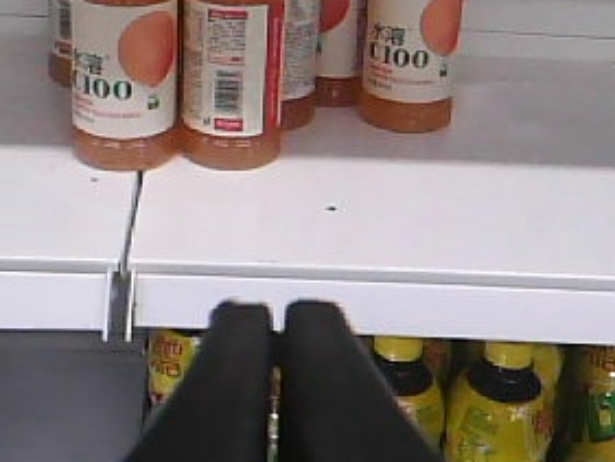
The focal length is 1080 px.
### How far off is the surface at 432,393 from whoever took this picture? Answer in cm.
Approximately 69.6 cm

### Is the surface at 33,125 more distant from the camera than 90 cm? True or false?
False

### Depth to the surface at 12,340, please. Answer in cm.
Approximately 97.0 cm

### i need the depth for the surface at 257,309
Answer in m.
Approximately 0.113 m

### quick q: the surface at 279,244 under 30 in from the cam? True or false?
True

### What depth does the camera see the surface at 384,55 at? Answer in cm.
Approximately 70.2 cm

